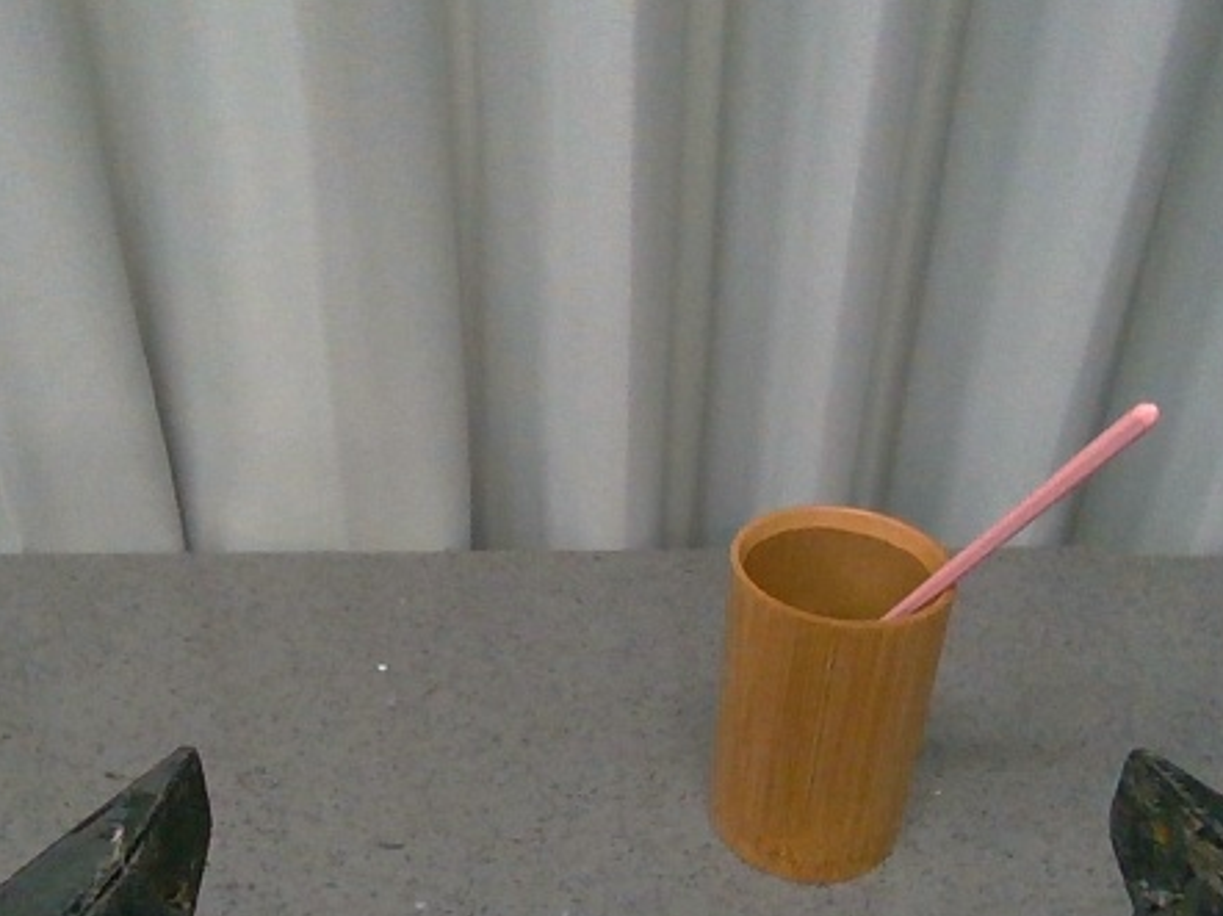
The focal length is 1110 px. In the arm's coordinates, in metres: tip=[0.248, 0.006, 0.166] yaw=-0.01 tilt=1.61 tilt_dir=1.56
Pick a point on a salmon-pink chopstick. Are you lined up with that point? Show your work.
Salmon-pink chopstick: pixel (1141, 419)
Spot straight below the gripper: below the image
Offset right in the image ≈ 0.166 m
Offset up in the image ≈ 0.226 m
Image right, in the arm's axes = (cos(yaw), sin(yaw)) = (cos(-0.01), sin(-0.01)) = (1.000, -0.010)
Image up, in the arm's axes = (-sin(yaw), cos(yaw)) = (0.010, 1.000)
Move = offset right × image right + offset up × image up = 0.166 × (1.000, -0.010) + 0.226 × (0.010, 1.000) = (0.168, 0.224) m
Target = tip + move = (0.248, 0.006) + (0.168, 0.224) = (0.416, 0.230) m
Distance to move = √(0.168² + 0.224²) = 0.280 m
Lined up (within 0.02 m)? 0.280 ≥ 0.02, so no
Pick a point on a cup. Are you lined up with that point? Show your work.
Cup: pixel (828, 684)
Spot straight below the gripper: below the image
Offset right in the image ≈ 0.085 m
Offset up in the image ≈ 0.238 m
Image right, in the arm's axes = (cos(yaw), sin(yaw)) = (cos(-0.01), sin(-0.01)) = (1.000, -0.010)
Image up, in the arm's axes = (-sin(yaw), cos(yaw)) = (0.010, 1.000)
Move = offset right × image right + offset up × image up = 0.085 × (1.000, -0.010) + 0.238 × (0.010, 1.000) = (0.087, 0.237) m
Target = tip + move = (0.248, 0.006) + (0.087, 0.237) = (0.335, 0.243) m
Distance to move = √(0.087² + 0.237²) = 0.252 m
Lined up (within 0.02 m)? 0.252 ≥ 0.02, so no
